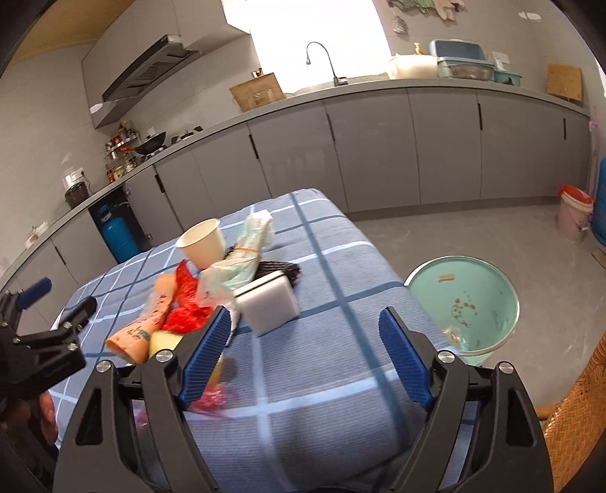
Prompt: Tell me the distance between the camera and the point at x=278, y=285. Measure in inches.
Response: 9.2 in

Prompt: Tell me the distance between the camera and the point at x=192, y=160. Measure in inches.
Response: 50.9 in

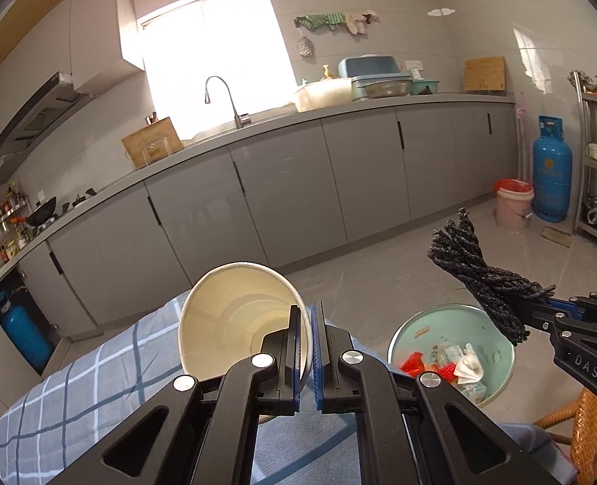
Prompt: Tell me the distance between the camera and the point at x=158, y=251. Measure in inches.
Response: 44.0 in

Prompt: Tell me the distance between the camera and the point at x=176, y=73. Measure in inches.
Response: 48.6 in

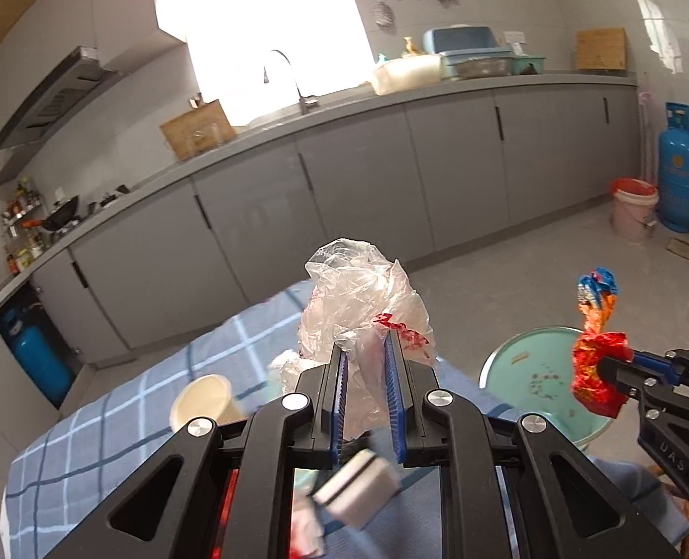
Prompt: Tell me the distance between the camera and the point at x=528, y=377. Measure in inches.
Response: 18.5 in

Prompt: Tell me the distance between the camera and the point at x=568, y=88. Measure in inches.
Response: 38.5 in

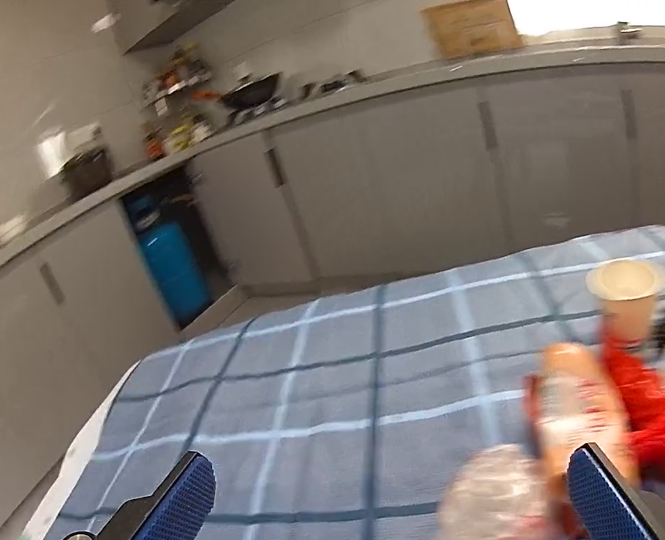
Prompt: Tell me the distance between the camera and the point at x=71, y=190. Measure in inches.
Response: 64.9 in

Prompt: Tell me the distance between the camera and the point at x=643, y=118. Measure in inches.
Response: 37.7 in

